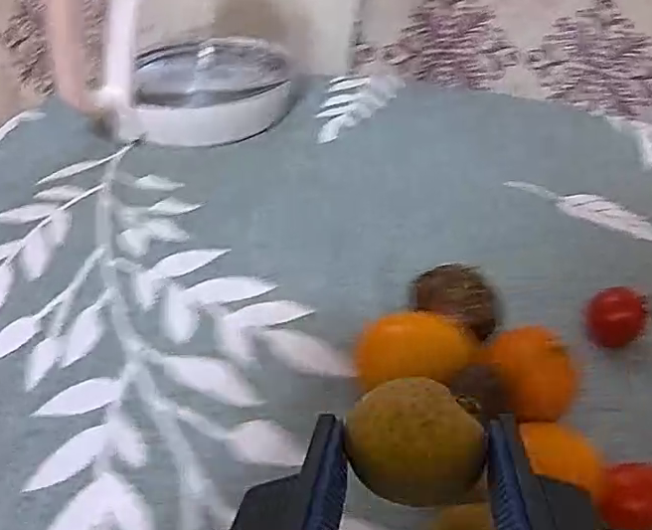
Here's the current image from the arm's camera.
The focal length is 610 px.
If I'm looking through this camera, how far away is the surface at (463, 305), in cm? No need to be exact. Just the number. 25
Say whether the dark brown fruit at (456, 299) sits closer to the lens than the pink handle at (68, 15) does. yes
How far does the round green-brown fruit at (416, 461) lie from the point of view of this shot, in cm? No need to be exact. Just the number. 11
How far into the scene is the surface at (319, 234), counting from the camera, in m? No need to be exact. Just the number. 0.32
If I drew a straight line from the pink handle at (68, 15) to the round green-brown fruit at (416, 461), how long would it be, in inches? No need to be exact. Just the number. 13
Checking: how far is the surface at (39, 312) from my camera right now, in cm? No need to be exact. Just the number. 26
